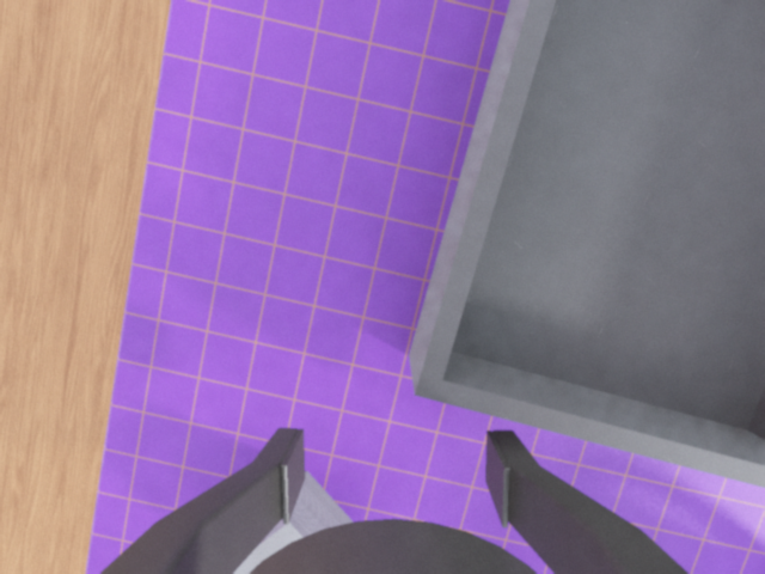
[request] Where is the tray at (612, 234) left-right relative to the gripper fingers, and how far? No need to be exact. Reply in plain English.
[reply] Should be 9 centimeters to the right.
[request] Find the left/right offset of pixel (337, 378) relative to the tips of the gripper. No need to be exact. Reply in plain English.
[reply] Maybe 3 centimeters to the left.
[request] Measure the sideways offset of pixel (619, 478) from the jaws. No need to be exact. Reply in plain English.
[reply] Approximately 11 centimeters to the right.
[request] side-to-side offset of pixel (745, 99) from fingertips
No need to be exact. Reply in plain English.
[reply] Probably 14 centimeters to the right.
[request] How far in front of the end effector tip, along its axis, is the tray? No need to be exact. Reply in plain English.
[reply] Still 3 centimeters.
